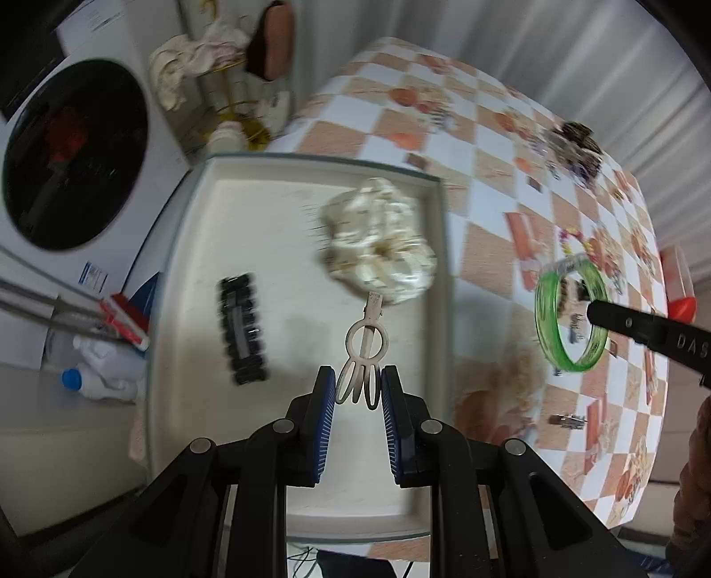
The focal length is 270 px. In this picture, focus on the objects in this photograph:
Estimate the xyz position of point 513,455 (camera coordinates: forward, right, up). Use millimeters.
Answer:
(57, 42, -41)

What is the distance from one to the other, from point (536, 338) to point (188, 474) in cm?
28.5

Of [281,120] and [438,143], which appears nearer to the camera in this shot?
[438,143]

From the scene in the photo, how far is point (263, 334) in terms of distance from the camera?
0.194 metres

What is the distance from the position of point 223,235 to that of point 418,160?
21.3cm

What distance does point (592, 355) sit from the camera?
0.136 meters

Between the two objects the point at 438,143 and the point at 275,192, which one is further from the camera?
the point at 438,143

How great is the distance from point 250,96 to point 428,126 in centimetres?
92.2

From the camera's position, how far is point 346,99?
278 millimetres

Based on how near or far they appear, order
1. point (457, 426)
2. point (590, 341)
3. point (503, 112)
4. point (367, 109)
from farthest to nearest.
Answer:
point (503, 112) → point (367, 109) → point (457, 426) → point (590, 341)

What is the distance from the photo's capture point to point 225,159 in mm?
197

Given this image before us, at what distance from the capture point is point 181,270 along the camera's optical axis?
18.5 cm

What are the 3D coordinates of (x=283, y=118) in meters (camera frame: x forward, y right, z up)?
(0.740, -0.252, 0.620)

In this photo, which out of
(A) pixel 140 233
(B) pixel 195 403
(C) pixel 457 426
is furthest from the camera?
(A) pixel 140 233

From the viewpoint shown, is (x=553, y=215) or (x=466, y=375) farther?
(x=553, y=215)

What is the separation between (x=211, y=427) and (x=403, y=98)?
0.430 metres

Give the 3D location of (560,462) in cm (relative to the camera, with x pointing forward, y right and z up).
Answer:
(19.8, 21.8, -17.2)

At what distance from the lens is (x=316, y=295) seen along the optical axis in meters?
0.206

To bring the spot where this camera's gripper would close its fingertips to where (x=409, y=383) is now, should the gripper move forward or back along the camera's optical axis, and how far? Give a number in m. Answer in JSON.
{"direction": "forward", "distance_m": 0.070}

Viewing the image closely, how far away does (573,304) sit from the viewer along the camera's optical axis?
24.8 centimetres

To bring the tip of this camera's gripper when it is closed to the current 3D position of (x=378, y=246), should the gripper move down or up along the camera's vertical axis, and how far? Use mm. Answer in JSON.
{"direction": "up", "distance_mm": 74}

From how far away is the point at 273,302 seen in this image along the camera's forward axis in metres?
0.200

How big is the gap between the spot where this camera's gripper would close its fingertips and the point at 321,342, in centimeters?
7.3

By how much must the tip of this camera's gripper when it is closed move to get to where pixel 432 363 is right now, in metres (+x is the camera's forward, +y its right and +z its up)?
(0.069, 0.056, -0.010)

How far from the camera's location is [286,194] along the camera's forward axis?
0.226m

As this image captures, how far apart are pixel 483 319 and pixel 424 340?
6.5 cm
